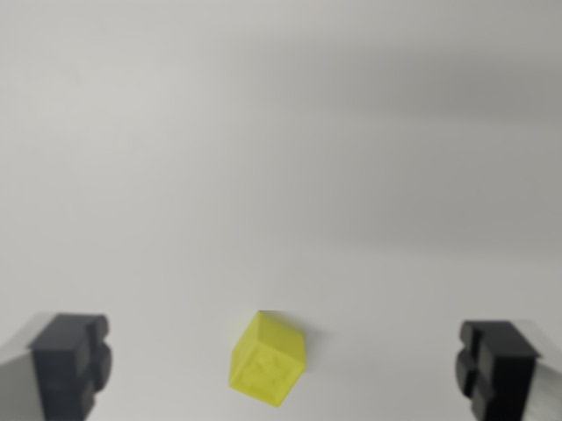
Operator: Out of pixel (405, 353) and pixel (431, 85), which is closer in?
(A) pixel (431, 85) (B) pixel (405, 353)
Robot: A
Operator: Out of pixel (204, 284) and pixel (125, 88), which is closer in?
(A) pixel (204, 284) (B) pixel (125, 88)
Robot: B
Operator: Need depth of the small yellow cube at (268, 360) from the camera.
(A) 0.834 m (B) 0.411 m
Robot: B
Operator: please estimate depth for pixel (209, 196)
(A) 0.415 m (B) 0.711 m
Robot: A
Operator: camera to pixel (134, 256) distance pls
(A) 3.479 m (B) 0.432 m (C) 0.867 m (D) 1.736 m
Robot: B
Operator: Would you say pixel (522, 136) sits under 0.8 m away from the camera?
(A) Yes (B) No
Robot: A
